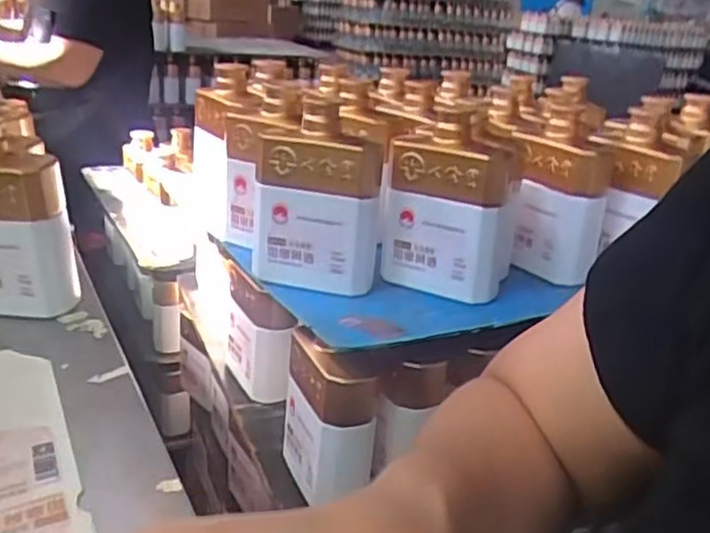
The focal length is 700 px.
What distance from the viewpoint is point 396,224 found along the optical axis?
0.64 m

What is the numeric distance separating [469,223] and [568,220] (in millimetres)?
117

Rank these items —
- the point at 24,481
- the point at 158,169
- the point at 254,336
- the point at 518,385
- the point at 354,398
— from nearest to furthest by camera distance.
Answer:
the point at 518,385 < the point at 24,481 < the point at 354,398 < the point at 254,336 < the point at 158,169

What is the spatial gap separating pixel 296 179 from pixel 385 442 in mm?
244

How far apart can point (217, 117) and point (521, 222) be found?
0.34 metres

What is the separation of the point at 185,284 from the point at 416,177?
63.9 cm

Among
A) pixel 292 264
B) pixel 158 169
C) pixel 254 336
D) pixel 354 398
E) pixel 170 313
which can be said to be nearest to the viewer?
pixel 354 398

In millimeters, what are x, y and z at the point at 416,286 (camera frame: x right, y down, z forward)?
(57, 18, 654)

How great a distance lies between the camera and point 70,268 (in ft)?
2.06

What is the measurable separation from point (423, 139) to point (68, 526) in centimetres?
41.6

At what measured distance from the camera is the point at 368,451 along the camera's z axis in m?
0.61

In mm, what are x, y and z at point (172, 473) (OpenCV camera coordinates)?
(-113, 128, 437)

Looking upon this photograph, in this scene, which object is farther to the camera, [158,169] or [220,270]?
[158,169]

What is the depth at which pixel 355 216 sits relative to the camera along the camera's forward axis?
1.962ft

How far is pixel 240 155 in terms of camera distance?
682mm

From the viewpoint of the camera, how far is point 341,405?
575 millimetres

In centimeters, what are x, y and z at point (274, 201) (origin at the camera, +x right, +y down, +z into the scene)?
(-7.0, -5.6, 61.3)

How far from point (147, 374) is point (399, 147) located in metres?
0.81

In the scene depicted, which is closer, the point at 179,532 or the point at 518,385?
the point at 179,532

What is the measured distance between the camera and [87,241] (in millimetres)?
1763

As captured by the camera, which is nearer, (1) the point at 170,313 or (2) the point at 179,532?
(2) the point at 179,532

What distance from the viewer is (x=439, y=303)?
2.076 feet

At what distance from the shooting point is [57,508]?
0.41 m
